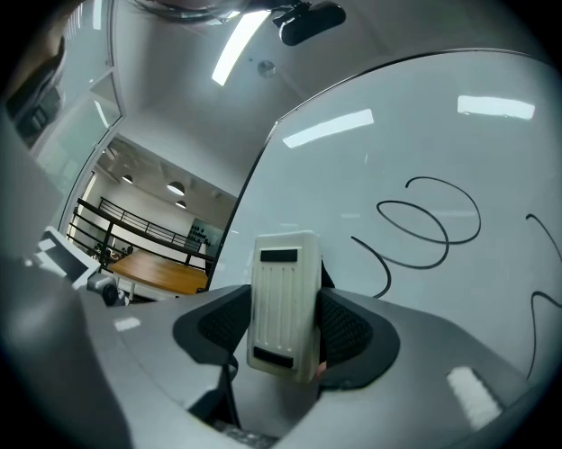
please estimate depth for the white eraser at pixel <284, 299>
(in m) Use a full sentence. The camera sees the white eraser at pixel <284, 299> at a depth of 0.086 meters.
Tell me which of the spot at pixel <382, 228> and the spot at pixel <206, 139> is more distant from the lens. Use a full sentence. Between the spot at pixel <206, 139> and the spot at pixel <382, 228>, the one that lies farther from the camera is the spot at pixel <206, 139>.
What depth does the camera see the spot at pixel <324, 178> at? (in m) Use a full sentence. Seen from the camera, the spot at pixel <324, 178> lies at a depth of 0.162 meters.
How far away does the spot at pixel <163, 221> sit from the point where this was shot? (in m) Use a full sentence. Relative to the camera, the spot at pixel <163, 221> sits at a depth of 4.268 meters.
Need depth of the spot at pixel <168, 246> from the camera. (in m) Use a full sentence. The camera sees the spot at pixel <168, 246> at a depth of 1.722 meters.
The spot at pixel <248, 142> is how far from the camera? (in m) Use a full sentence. The estimated depth of the spot at pixel <248, 142> from the camera is 2.092 meters.
